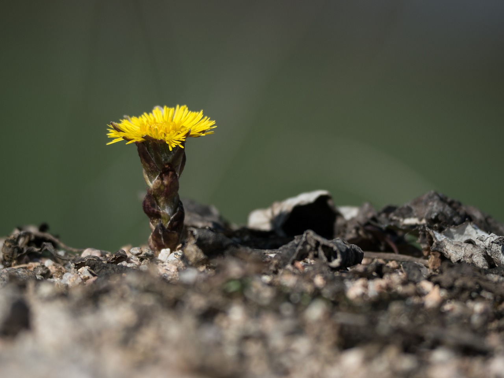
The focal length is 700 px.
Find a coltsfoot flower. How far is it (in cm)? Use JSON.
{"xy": [162, 164], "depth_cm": 17.3}
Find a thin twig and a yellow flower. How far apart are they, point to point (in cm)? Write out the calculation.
Thin twig: at (56, 241), depth: about 20.2 cm
Yellow flower: at (162, 127), depth: about 16.7 cm
Difference across the image: about 4.6 cm
Depth difference = 20.2 - 16.7 = 3.5 cm
Straight-line distance = sqrt(difference across the image^2 + depth difference^2) = sqrt(4.6^2 + 3.5^2) = 5.8 cm
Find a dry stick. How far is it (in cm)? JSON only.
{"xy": [394, 257], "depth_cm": 18.4}
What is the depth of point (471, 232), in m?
0.181
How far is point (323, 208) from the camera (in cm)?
21.2
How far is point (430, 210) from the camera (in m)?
0.190
